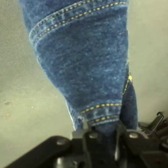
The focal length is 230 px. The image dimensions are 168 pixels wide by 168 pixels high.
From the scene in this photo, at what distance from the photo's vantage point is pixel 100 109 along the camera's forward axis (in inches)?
5.62

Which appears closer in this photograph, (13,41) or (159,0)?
(13,41)

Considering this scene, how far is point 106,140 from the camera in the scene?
136mm

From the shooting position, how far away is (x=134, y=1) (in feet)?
6.317

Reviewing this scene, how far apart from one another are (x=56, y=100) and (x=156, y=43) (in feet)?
3.657

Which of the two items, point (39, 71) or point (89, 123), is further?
point (39, 71)

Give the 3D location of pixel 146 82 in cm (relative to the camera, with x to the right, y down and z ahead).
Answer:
(69.9, -0.7, 275.1)

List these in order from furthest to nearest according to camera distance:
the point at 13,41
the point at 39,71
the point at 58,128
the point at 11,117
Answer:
the point at 58,128, the point at 11,117, the point at 39,71, the point at 13,41

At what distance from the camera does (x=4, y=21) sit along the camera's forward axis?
156.3 centimetres

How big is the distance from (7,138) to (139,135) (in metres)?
2.547

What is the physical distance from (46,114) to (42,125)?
18.5 cm

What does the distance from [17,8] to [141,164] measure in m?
1.615

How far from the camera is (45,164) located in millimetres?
101

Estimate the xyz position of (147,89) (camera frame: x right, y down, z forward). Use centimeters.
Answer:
(73.8, 7.1, 285.8)

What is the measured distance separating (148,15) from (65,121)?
4.577ft

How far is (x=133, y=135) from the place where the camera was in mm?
131

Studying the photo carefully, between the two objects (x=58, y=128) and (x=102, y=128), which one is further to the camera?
(x=58, y=128)

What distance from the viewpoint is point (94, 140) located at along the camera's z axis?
12.5cm

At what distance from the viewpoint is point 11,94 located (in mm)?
2044

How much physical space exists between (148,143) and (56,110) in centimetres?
236.5

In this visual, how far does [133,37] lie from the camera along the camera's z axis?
7.166 ft

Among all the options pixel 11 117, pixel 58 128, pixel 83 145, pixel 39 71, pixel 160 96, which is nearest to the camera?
pixel 83 145

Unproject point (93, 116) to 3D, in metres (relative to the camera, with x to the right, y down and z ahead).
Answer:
(0.006, 0.020, 0.142)
